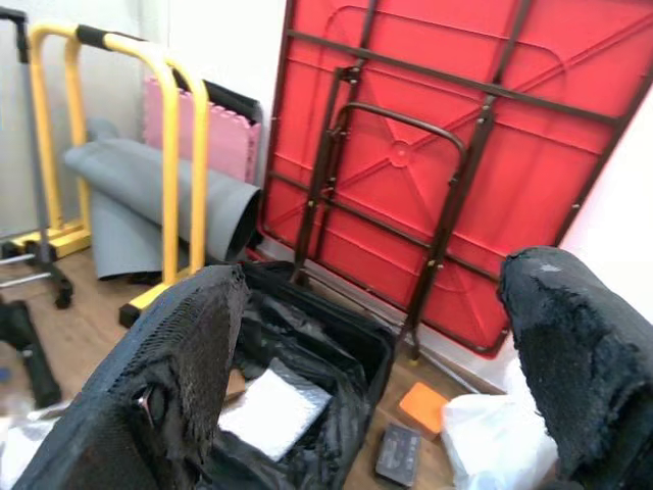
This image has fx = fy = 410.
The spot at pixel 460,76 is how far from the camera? about 93.9 cm
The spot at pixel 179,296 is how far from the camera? about 7.7 cm
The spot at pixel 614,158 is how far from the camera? about 88.2 cm
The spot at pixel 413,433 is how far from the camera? about 104.7 cm
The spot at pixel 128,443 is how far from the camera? about 6.0 cm
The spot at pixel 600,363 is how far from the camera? about 6.6 cm
